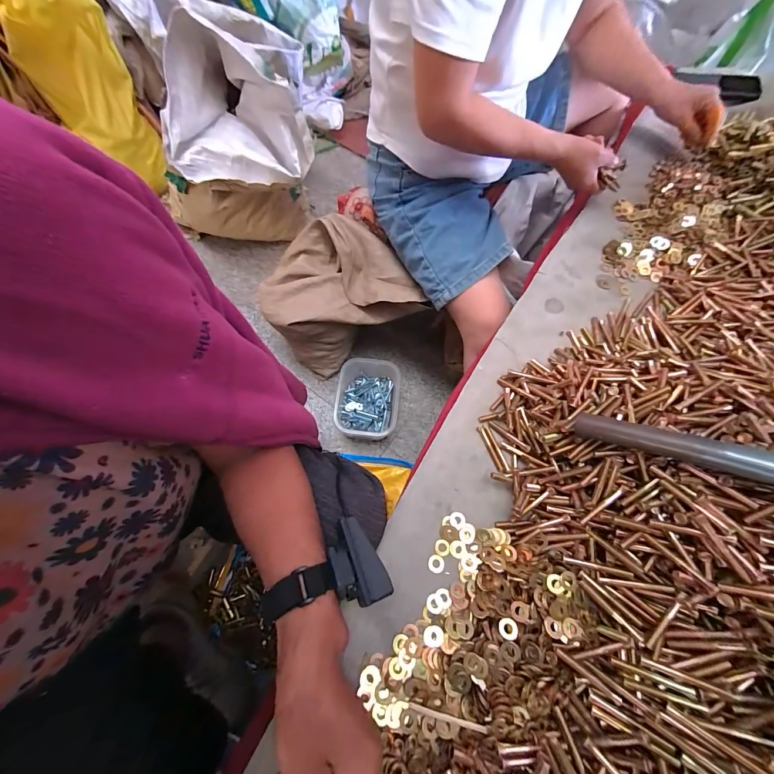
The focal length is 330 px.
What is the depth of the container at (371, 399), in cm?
84.3
